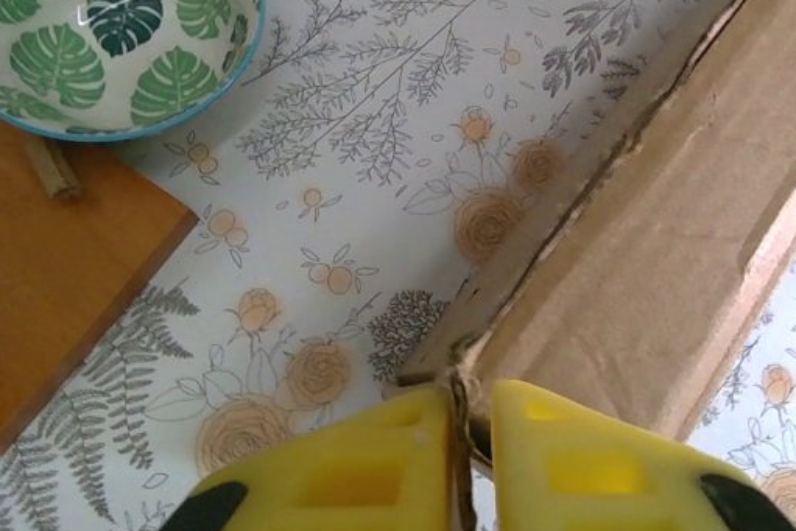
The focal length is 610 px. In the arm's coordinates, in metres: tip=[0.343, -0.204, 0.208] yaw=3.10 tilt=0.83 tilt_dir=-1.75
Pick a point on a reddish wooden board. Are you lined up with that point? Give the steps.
Reddish wooden board: pixel (38, 284)
Going straight down, the gripper lands at: (412, 420)
Error right in the image ~ -0.155 m
Error up in the image ~ 0.054 m
Image right, in the arm's axes = (cos(yaw), sin(yaw)) = (cos(3.10), sin(3.10)) = (-0.999, 0.042)
Image up, in the arm's axes = (-sin(yaw), cos(yaw)) = (-0.042, -0.999)
Move = error right * image right + error up * image up = -0.155 * (-0.999, 0.042) + 0.054 * (-0.042, -0.999) = (0.153, -0.060) m
New position = tip + move = (0.343, -0.204) + (0.153, -0.060) = (0.496, -0.264) m
Distance to move = sqrt(0.153**2 + (-0.060)**2) = 0.164 m
Lined up (within 0.02 m)? 0.164 >= 0.02, so no
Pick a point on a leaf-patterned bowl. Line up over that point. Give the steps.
Leaf-patterned bowl: pixel (108, 11)
Going straight down, the gripper lands at: (412, 420)
Error right in the image ~ -0.152 m
Error up in the image ~ 0.188 m
Image right, in the arm's axes = (cos(yaw), sin(yaw)) = (cos(3.10), sin(3.10)) = (-0.999, 0.042)
Image up, in the arm's axes = (-sin(yaw), cos(yaw)) = (-0.042, -0.999)
Move = error right * image right + error up * image up = -0.152 * (-0.999, 0.042) + 0.188 * (-0.042, -0.999) = (0.144, -0.194) m
New position = tip + move = (0.343, -0.204) + (0.144, -0.194) = (0.487, -0.398) m
Distance to move = sqrt(0.144**2 + (-0.194)**2) = 0.242 m
Lined up already (within 0.02 m)? 0.242 >= 0.02, so no
